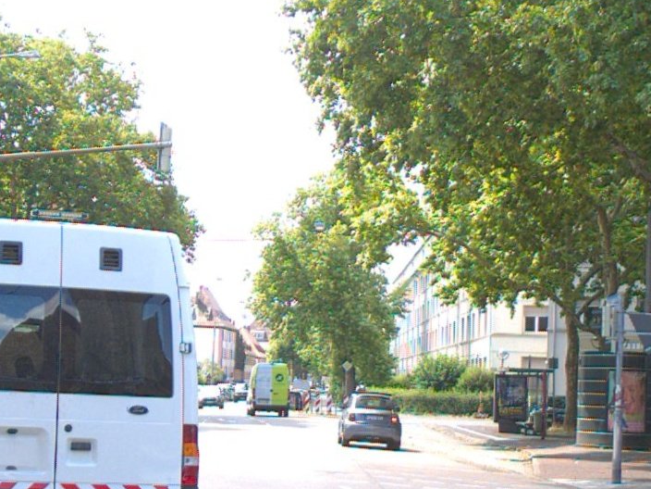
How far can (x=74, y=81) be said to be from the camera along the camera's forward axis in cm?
7442

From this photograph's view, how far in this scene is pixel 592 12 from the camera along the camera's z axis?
25636 millimetres

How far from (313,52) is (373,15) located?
2475mm

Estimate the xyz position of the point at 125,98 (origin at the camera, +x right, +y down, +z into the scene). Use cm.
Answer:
(-1002, -692, 7460)

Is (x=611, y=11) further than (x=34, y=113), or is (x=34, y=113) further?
(x=34, y=113)

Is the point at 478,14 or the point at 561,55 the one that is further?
the point at 478,14

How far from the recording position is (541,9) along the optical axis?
26.3 metres

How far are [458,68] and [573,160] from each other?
1801cm

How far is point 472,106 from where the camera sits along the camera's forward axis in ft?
108

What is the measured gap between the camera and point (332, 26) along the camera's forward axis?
30.0 m

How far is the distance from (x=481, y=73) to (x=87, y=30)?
41363mm

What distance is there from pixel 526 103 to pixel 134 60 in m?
42.9

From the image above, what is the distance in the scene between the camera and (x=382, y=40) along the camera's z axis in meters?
28.1

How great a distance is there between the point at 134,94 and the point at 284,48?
42.8 meters

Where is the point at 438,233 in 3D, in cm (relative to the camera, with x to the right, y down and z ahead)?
(414, -36, 5526)

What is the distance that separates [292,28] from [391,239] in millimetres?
24703

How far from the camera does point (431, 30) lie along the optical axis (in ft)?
92.6

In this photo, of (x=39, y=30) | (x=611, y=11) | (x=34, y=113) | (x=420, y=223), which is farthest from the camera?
(x=39, y=30)

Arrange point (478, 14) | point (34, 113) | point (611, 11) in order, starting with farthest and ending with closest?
point (34, 113) > point (478, 14) > point (611, 11)

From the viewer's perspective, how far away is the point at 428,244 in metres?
59.6

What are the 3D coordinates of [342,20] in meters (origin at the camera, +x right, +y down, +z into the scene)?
(0.31, -4.07, 29.02)

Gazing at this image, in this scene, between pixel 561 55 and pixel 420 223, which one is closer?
pixel 561 55

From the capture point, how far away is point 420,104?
33799 millimetres
